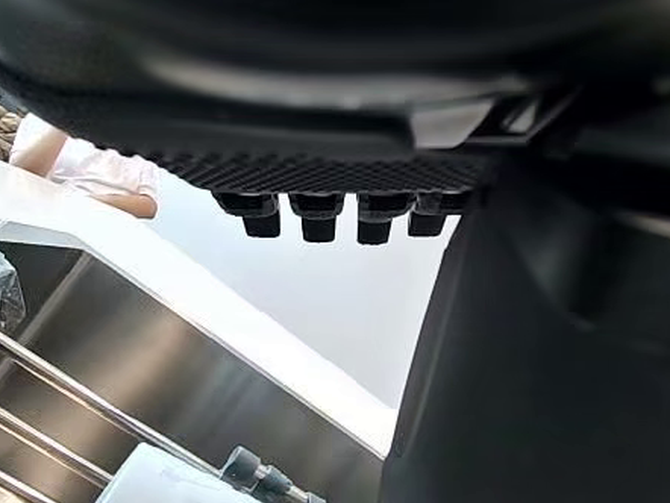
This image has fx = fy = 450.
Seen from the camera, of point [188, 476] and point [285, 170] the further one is point [188, 476].
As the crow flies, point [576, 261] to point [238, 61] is 1.5 inches.
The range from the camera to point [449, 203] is 3.7 inches.
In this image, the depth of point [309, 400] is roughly 14.2 inches.
